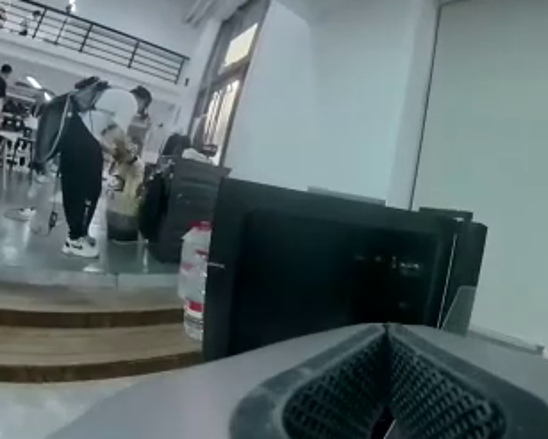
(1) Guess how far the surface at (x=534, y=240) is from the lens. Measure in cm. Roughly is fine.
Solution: 93 centimetres.
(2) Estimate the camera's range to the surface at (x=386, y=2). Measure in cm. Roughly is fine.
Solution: 165 centimetres.
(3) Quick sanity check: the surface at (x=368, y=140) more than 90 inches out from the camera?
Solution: Nope.
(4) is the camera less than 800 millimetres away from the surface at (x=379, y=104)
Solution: Nope.
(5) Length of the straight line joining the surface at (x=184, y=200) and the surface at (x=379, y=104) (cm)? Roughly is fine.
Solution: 181 centimetres.
